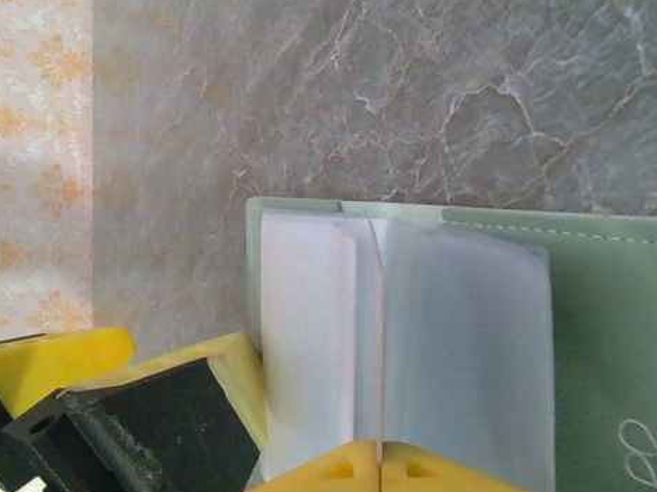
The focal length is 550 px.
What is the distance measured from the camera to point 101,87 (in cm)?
57.2

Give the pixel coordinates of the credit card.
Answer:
(379, 336)

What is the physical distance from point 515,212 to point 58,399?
121mm

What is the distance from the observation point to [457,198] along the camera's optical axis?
11.9 centimetres

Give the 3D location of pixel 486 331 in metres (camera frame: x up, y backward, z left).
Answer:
(-0.017, -0.105, -0.031)

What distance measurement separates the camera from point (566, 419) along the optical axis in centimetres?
9.3

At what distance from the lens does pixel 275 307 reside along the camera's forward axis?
0.185 metres

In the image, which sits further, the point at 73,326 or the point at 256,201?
the point at 73,326

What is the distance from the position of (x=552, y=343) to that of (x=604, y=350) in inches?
0.40

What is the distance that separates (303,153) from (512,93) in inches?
3.57

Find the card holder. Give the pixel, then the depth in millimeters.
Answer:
[629, 336], 83 millimeters

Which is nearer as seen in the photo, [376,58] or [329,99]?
[376,58]

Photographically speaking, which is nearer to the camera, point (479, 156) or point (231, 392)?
point (479, 156)

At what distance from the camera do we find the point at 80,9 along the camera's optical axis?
65.6 centimetres

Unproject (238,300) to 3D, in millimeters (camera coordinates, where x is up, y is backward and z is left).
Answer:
(-23, -235, 37)

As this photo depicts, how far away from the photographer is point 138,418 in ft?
0.472

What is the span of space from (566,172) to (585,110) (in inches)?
0.43

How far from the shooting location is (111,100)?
521 mm

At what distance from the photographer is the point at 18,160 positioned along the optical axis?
62.2cm
